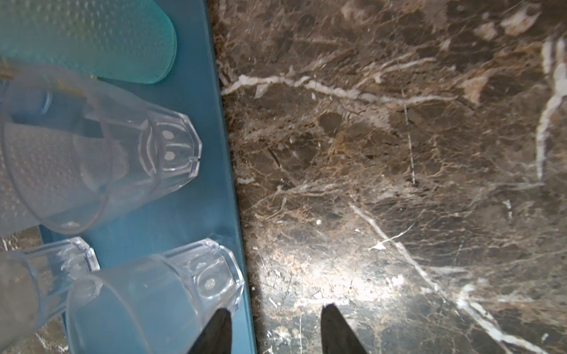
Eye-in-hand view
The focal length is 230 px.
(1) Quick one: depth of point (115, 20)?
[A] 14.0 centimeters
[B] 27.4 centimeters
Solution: [A] 14.0 centimeters
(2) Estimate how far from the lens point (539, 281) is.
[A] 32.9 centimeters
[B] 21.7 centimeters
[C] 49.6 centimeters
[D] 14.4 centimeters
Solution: [D] 14.4 centimeters
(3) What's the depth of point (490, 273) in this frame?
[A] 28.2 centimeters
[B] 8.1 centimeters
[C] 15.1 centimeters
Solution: [C] 15.1 centimeters
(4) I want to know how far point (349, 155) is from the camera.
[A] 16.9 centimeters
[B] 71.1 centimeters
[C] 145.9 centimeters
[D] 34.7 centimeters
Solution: [A] 16.9 centimeters
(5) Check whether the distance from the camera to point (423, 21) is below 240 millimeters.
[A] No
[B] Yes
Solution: [B] Yes
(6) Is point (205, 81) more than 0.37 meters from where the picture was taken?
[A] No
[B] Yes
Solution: [A] No
